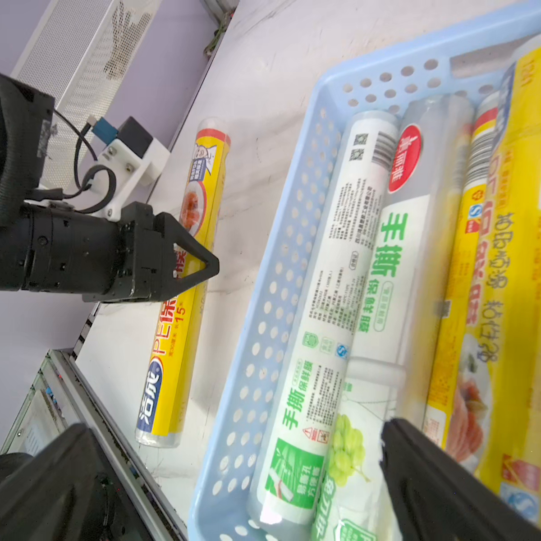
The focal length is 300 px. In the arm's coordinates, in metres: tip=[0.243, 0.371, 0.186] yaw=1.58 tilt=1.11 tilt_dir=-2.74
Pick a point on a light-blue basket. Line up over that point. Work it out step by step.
Light-blue basket: pixel (434, 64)
Spot straight below the gripper: (362, 443)
Offset right in the image ≈ 0.100 m
Offset up in the image ≈ 0.217 m
Image right, in the arm's axes = (cos(yaw), sin(yaw)) = (cos(1.58), sin(1.58)) = (-0.009, 1.000)
Image up, in the arm's axes = (-sin(yaw), cos(yaw)) = (-1.000, -0.009)
Move = offset right × image right + offset up × image up = 0.100 × (-0.009, 1.000) + 0.217 × (-1.000, -0.009) = (-0.218, 0.098) m
New position = tip + move = (0.243, 0.371) + (-0.218, 0.098) = (0.025, 0.469) m
Length of the move = √((-0.218)² + 0.098²) = 0.239 m
Lined up to begin with (within 0.02 m)? 0.239 ≥ 0.02, so no
